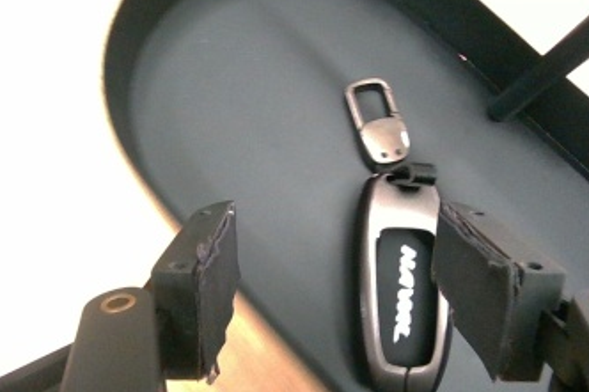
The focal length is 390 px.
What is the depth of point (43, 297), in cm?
15.5
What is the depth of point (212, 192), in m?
0.17
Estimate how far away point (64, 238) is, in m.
0.16
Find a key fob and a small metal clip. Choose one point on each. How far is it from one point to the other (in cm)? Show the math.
Key fob: at (407, 325), depth ≈ 14.1 cm
Small metal clip: at (382, 132), depth ≈ 17.2 cm
Gap in the image plane ≈ 7.7 cm
Depth gap = 17.2 − 14.1 = 3.1 cm
Distance = √(gap in the image plane² + depth gap²) = √(7.7² + 3.1²) = 8.3 cm
